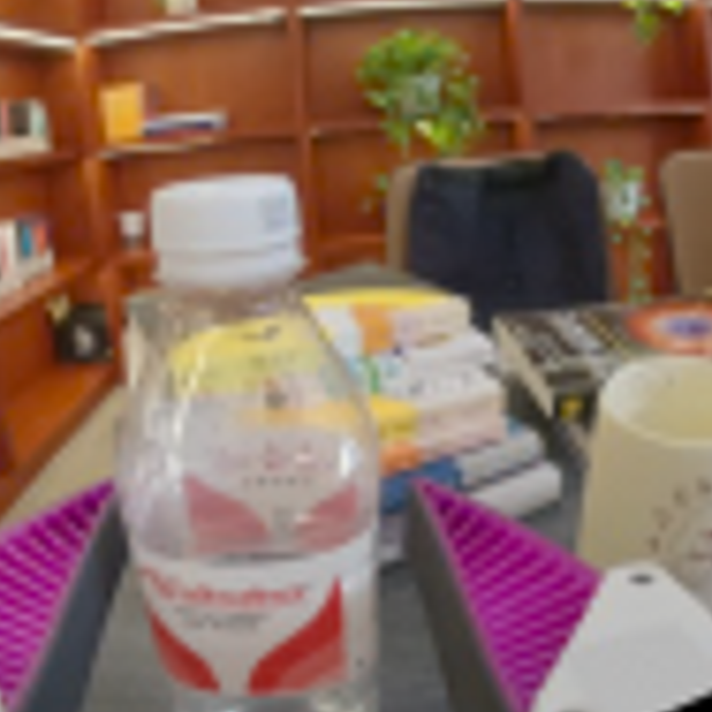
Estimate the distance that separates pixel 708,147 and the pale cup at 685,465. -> approximately 2.51 m
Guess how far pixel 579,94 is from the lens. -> approximately 2.32 m
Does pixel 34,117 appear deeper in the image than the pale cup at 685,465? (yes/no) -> yes
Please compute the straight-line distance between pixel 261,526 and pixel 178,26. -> approximately 2.44 m
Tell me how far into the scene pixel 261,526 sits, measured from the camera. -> approximately 0.13 m
